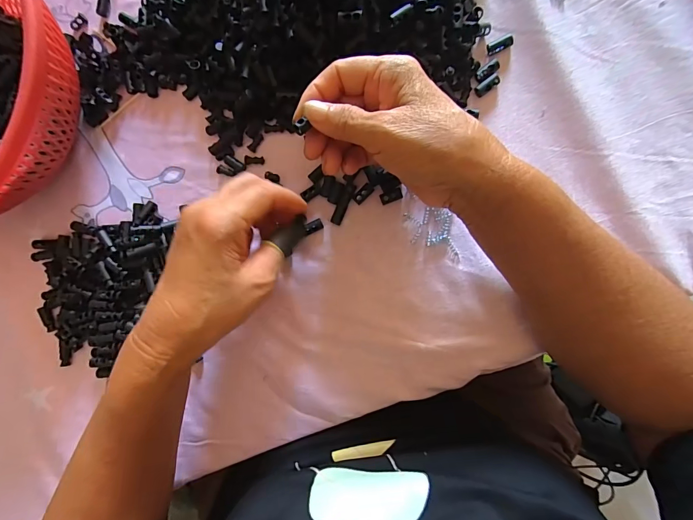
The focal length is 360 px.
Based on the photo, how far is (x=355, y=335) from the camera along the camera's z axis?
304 mm

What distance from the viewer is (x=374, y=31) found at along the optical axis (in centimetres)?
26.8

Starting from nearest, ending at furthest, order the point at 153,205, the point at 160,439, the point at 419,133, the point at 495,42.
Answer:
the point at 419,133, the point at 160,439, the point at 495,42, the point at 153,205

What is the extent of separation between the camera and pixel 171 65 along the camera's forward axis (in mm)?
318

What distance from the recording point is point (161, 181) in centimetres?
33.5

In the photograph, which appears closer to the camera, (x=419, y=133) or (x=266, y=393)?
(x=419, y=133)

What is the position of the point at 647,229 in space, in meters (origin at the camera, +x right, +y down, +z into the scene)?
(0.222, -0.022, 0.268)

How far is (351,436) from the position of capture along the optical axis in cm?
35.2

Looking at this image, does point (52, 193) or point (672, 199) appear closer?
point (672, 199)

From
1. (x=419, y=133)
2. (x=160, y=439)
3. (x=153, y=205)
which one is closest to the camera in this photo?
(x=419, y=133)

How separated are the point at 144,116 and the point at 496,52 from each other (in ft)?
1.02

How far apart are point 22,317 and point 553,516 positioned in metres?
0.46

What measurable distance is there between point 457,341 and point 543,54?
23.2 centimetres

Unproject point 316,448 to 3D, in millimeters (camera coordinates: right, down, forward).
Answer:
(-29, 179, 346)

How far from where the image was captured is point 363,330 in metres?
0.30

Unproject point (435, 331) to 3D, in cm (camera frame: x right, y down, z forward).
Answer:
(7.1, 5.8, 29.3)

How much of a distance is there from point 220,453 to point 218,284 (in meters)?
0.18

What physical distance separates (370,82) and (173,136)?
0.20 metres

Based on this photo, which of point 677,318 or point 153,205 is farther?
point 153,205

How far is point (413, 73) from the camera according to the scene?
0.708 feet

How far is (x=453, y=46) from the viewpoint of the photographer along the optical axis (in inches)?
11.00

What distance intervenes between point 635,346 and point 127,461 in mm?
327

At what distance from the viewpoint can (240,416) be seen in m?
0.32
